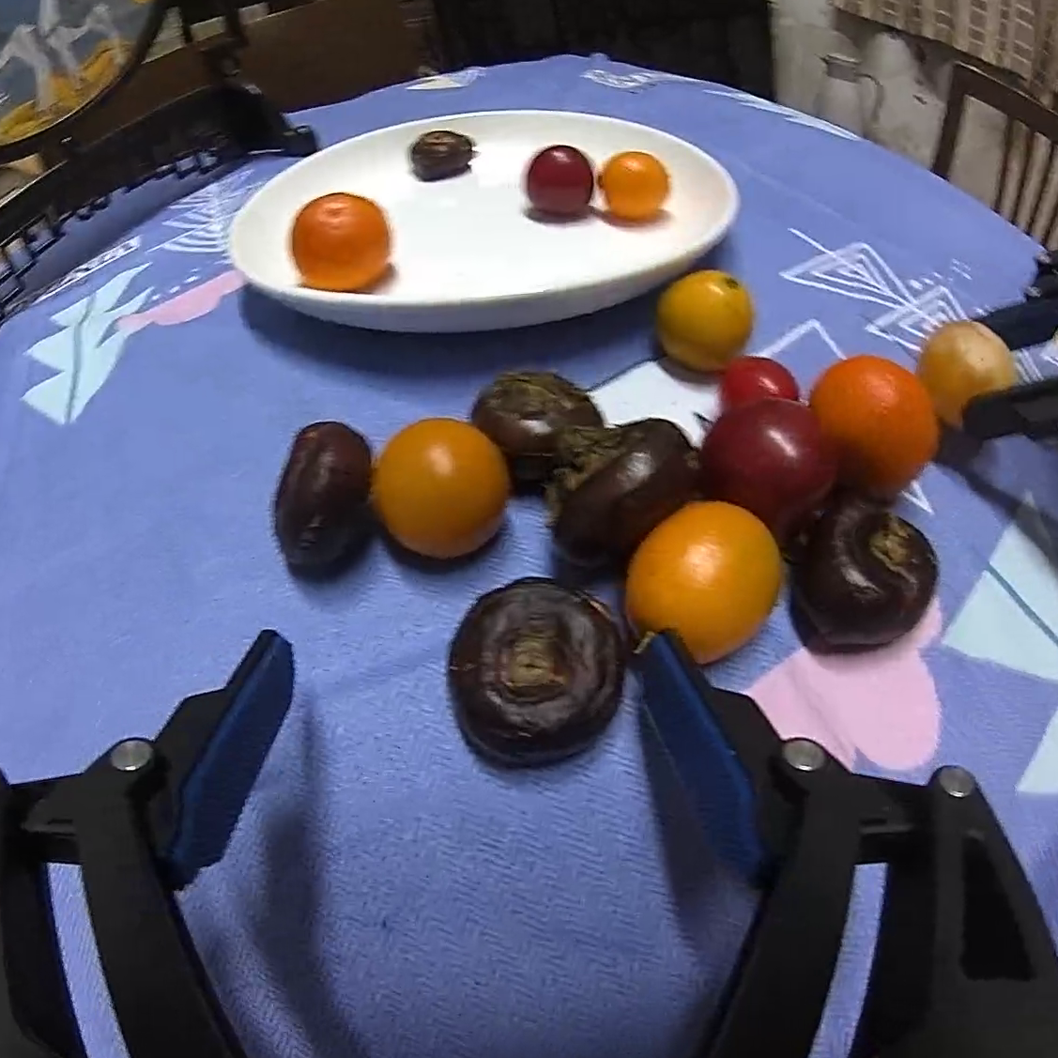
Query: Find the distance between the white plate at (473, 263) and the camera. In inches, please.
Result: The white plate at (473, 263) sits about 9.9 in away.
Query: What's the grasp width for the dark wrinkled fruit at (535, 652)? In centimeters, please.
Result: Close to 3.8 cm.
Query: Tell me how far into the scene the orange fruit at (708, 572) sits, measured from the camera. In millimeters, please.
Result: Approximately 114 mm.
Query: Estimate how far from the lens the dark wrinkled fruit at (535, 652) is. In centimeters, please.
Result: It's about 11.9 cm away.
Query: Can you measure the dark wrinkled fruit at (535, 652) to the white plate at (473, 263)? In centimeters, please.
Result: Somewhere around 19.2 cm.
